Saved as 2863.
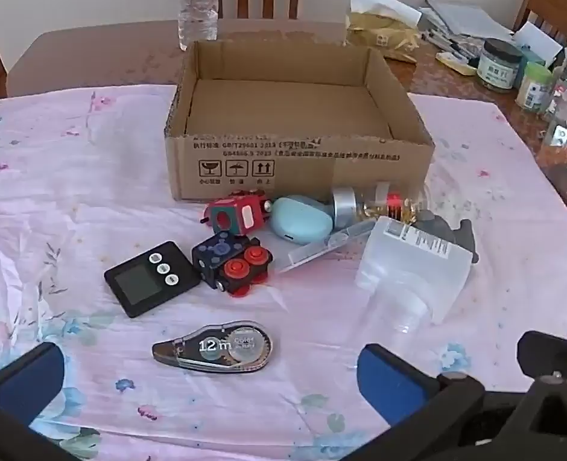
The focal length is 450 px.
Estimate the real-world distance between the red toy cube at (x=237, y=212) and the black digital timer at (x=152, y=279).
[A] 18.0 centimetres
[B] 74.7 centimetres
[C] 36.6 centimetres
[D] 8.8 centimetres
[D]
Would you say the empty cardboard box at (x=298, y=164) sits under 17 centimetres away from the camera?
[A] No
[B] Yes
[A]
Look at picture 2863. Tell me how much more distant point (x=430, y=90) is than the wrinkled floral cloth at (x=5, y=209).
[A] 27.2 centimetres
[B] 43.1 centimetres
[A]
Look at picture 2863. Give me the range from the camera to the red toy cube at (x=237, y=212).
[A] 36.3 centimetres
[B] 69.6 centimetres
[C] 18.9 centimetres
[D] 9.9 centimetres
[A]
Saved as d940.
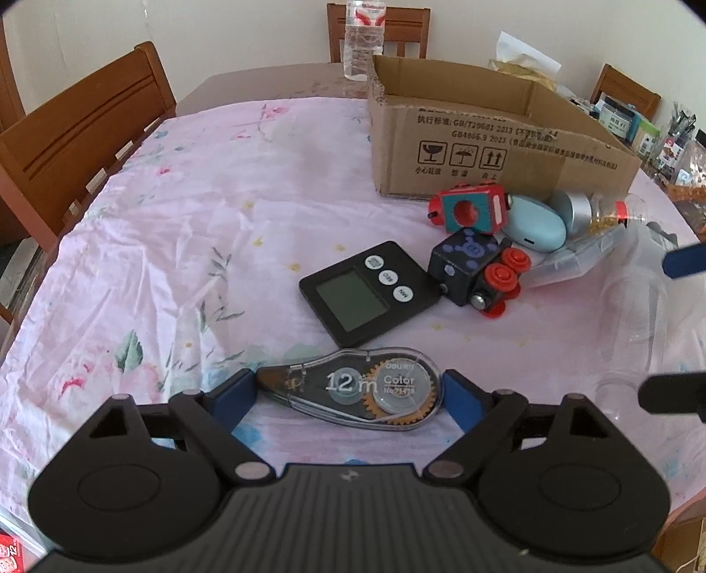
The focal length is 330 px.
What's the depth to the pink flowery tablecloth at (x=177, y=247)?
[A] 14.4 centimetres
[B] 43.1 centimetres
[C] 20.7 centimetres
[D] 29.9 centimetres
[C]
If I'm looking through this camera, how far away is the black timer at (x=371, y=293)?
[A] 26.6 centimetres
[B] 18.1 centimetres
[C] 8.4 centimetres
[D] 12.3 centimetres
[B]
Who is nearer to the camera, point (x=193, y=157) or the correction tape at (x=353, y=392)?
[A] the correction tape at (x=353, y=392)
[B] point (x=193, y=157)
[A]
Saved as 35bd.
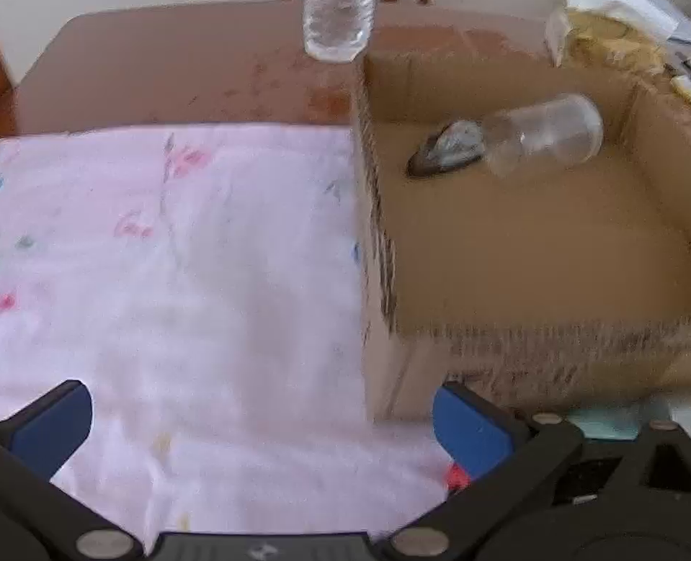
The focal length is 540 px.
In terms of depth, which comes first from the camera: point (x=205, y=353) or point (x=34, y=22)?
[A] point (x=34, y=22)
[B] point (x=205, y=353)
[B]
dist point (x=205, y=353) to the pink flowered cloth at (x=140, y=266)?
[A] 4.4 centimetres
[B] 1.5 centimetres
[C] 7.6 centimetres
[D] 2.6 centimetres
[C]
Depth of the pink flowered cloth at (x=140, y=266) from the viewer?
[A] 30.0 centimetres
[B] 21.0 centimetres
[A]
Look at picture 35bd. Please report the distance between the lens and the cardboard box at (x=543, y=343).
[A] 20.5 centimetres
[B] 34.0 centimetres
[A]
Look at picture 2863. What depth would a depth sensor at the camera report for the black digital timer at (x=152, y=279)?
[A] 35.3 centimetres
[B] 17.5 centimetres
[A]
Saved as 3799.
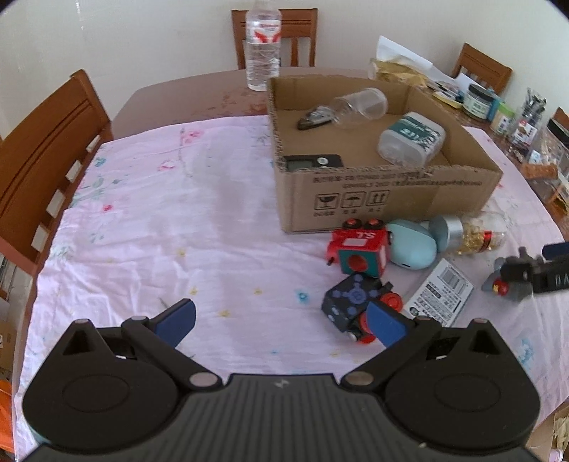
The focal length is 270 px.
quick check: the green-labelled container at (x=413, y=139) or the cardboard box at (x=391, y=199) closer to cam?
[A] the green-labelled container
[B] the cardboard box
[B]
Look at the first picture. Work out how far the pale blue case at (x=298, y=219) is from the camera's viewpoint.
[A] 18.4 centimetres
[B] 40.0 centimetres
[B]
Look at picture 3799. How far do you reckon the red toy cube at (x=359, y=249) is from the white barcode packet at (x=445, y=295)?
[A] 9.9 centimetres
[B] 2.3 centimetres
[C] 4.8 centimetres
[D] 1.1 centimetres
[A]
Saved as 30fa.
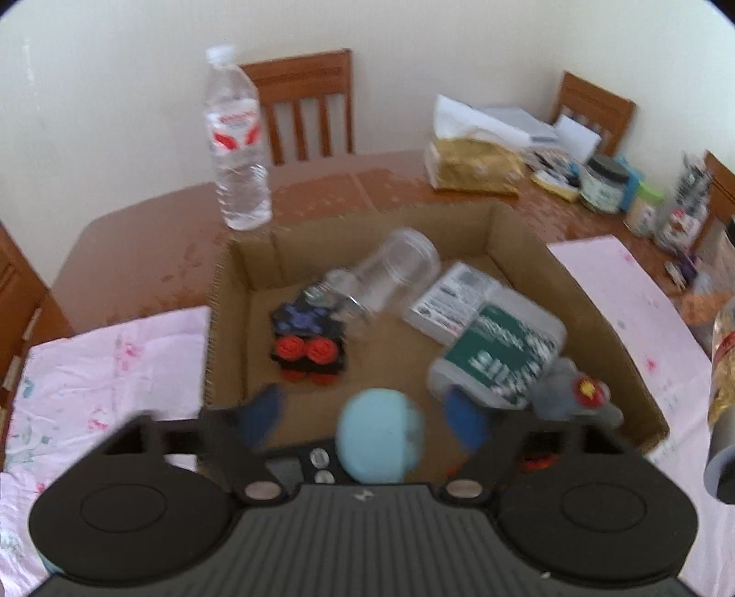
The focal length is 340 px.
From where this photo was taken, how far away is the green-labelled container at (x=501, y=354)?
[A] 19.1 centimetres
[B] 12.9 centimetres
[A]
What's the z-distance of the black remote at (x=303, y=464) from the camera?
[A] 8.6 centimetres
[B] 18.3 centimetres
[B]
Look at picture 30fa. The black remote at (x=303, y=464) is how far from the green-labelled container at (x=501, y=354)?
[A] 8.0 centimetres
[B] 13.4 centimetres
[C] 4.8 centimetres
[B]
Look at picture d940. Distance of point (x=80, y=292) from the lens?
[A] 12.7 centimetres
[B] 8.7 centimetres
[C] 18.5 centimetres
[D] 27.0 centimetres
[C]
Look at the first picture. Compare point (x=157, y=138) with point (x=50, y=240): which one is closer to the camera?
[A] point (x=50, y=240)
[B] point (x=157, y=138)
[A]
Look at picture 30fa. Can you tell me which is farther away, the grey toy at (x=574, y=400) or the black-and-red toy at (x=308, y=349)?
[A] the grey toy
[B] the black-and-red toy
[B]
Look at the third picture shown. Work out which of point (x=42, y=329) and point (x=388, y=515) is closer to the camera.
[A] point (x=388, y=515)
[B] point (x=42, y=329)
[A]
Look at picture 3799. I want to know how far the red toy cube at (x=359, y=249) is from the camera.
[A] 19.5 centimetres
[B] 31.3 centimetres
[A]
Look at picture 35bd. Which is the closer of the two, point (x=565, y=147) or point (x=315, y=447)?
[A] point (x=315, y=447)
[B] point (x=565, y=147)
[A]
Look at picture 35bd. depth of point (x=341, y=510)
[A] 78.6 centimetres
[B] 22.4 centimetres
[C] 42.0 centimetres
[B]
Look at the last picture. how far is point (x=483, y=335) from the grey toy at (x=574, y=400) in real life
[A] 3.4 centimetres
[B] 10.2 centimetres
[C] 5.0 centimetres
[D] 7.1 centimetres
[D]
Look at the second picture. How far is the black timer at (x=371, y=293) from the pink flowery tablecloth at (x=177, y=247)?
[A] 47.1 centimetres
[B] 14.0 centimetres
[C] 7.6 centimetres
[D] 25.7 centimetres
[B]
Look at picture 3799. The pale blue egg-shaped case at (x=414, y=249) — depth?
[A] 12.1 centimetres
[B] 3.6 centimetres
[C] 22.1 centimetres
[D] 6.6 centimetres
[C]
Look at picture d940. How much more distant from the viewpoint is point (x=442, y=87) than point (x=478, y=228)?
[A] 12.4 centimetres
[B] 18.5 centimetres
[B]
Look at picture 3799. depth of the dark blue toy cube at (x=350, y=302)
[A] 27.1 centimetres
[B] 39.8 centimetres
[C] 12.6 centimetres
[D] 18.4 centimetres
[D]
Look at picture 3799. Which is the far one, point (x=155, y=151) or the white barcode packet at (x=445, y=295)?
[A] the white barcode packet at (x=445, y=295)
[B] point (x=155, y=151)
[B]
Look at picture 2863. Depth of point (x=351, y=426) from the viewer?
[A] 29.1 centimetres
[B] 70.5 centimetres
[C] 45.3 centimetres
[A]
